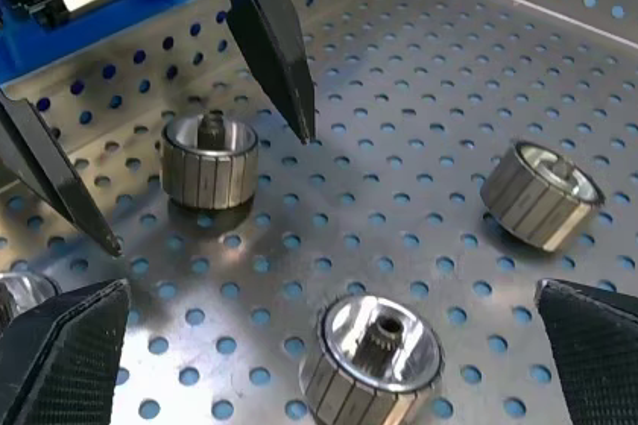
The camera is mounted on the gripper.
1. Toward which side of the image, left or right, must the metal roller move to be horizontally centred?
left
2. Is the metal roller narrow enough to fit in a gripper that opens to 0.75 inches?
Nope
